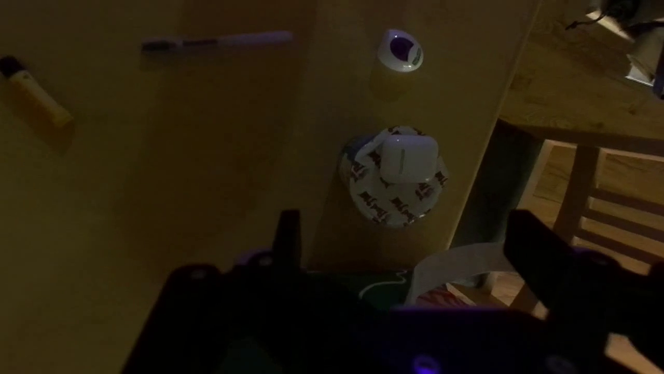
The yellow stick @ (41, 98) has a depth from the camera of 33.6 cm.
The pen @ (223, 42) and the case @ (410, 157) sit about 21.5 cm from each other.
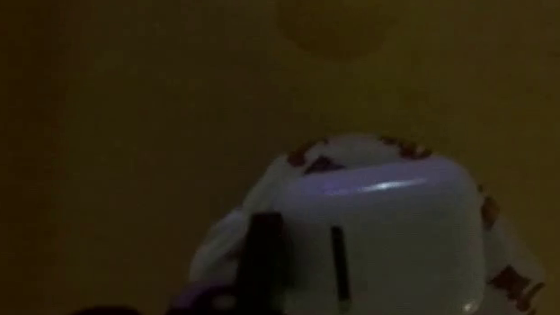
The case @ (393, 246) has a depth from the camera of 16.2 cm.
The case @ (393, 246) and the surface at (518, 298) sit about 4.7 cm from each other.
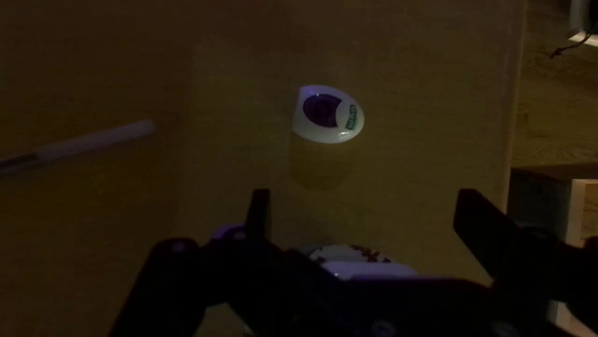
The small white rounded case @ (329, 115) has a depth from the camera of 23.8 cm.
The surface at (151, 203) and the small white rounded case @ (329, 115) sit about 13.7 cm from each other.
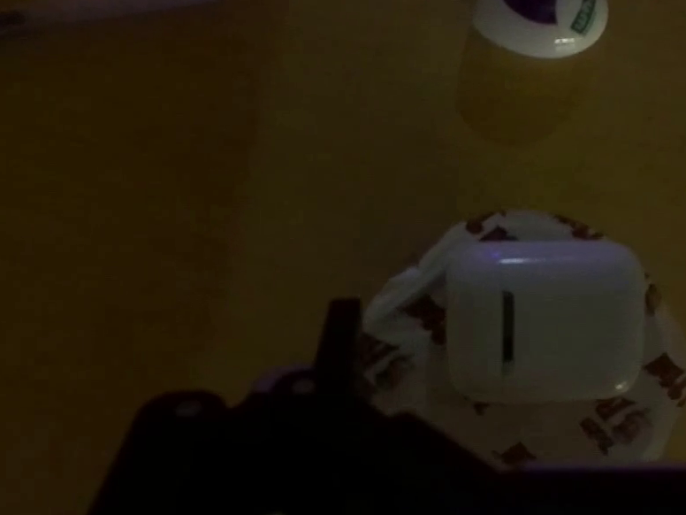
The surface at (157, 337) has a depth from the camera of 27.3 cm.
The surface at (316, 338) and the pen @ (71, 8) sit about 15.7 cm from each other.
